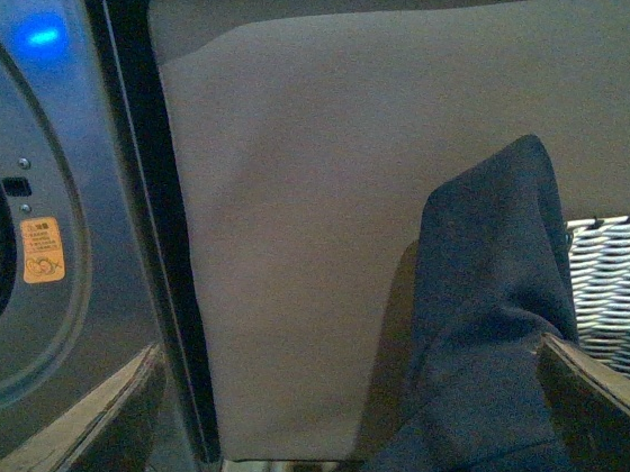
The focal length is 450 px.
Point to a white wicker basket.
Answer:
(618, 299)

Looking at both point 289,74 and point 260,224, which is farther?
point 260,224

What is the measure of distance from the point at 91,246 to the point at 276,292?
166 mm

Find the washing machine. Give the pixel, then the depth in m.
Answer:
[45, 142], 0.329 m

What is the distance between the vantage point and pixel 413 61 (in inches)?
12.55

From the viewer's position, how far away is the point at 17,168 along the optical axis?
1.116ft

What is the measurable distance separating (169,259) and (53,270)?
0.100 meters

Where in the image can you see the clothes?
[494,311]

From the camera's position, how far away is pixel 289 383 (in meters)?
0.481

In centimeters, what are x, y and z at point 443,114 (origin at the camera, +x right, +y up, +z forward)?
(9.5, 9.0, 33.6)

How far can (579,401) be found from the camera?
3.36 inches

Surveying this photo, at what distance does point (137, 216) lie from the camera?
36.6 centimetres

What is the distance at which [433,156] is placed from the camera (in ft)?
1.155

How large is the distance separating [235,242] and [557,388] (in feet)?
1.072

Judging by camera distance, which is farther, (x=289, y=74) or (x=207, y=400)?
(x=207, y=400)

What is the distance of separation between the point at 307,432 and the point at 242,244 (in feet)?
0.862

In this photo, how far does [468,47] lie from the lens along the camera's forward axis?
315 mm

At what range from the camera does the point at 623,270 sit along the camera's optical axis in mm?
389

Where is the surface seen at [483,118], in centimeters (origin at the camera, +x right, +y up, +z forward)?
(12.5, 8.7, 33.8)
